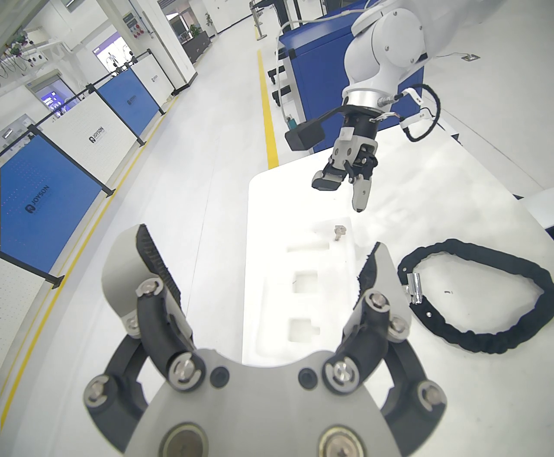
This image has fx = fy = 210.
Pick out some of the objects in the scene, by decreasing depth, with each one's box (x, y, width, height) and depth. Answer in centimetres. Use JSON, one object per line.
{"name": "white partition panel", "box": [131, 55, 43, 51], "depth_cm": 432.8}
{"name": "blue partition panel", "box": [98, 70, 60, 65], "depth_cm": 362.7}
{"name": "white partition panel", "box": [41, 93, 95, 90], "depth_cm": 286.5}
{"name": "blue tool cabinet", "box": [280, 1, 143, 151], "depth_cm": 89.2}

